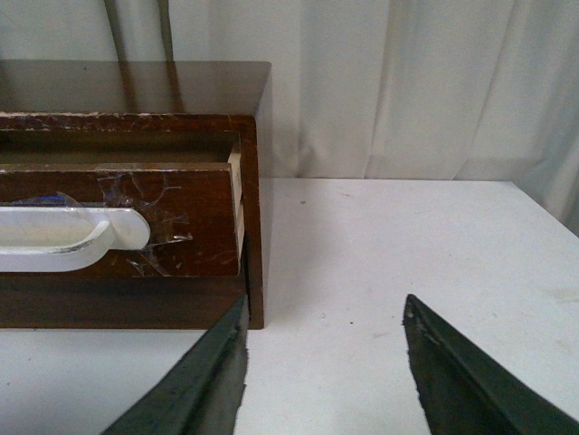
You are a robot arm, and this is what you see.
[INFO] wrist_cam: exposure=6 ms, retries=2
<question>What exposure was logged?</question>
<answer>The logged exposure was 6 ms.</answer>
<question>am i right that the drawer at (182, 217) is further from camera than pixel (247, 152)
(yes/no)</question>
<answer>no</answer>
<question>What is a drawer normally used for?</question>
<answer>Storing things</answer>
<question>If I'm looking through this camera, how far away is pixel (144, 260)? No need to be exact.</question>
<answer>around 237 millimetres</answer>
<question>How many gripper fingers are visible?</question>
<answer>Two gripper fingers are visible.</answer>
<question>How far from the camera would you say pixel (397, 254) is? No need to be exact.</question>
<answer>around 475 millimetres</answer>
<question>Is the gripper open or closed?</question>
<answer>The gripper is open.</answer>
<question>How far into the scene is pixel (228, 27), counting from the camera? No need to be exact.</question>
<answer>around 501 millimetres</answer>
